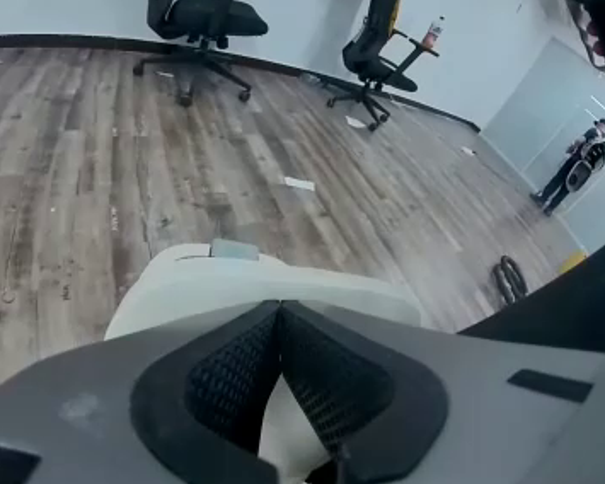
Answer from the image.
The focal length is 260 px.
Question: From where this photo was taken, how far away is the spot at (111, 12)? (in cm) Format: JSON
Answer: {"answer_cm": 84.4}

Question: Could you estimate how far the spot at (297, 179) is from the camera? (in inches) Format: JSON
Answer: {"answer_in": 43.6}

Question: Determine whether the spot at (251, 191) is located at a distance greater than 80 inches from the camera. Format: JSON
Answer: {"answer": false}

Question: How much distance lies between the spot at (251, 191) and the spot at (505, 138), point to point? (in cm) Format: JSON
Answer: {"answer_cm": 527.8}

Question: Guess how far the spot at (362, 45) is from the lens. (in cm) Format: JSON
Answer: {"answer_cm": 143.6}

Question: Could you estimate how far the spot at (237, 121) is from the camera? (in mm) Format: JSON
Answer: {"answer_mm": 1161}

